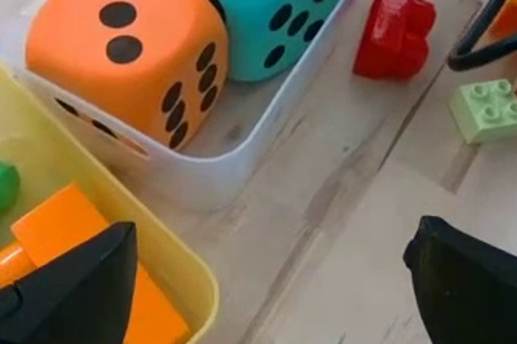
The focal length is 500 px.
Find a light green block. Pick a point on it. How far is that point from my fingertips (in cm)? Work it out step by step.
Where the fingertips would meet: at (272, 240), depth ≈ 11.0 cm
Light green block: at (488, 110), depth ≈ 29.4 cm
Forward = object depth − fingertip depth = 29.4 − 11.0 = 18.4 cm
Right of the fingertips ≈ 14.5 cm
Down from the fingertips ≈ -4.4 cm
Straight-line distance = √(forward² + right² + down²) = √(18.4² + 14.5² + (-4.4)²) = 23.8 cm
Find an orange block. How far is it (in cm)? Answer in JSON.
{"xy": [65, 219], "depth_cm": 24.3}
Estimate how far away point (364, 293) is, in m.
0.26
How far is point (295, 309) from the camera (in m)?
0.26
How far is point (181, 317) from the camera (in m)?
0.23
